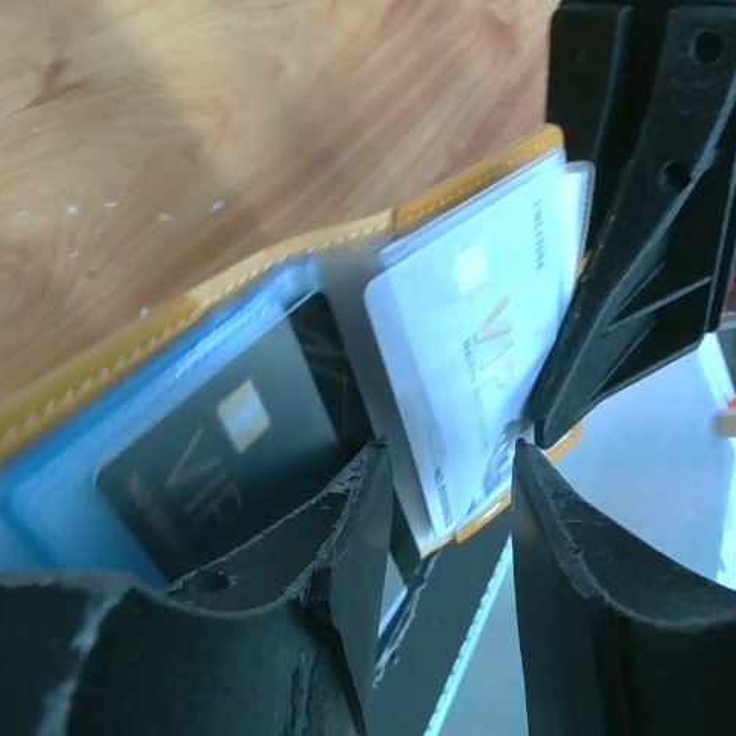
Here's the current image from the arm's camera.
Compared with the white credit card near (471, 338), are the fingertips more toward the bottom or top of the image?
The fingertips are closer to the bottom edge than the white credit card near (471, 338).
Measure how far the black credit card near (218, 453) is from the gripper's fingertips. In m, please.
I'd put it at 0.052 m.
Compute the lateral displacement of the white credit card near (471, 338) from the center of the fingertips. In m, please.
It comes to 0.004 m right.
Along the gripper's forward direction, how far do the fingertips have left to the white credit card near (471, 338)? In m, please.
Roughly 0.025 m.
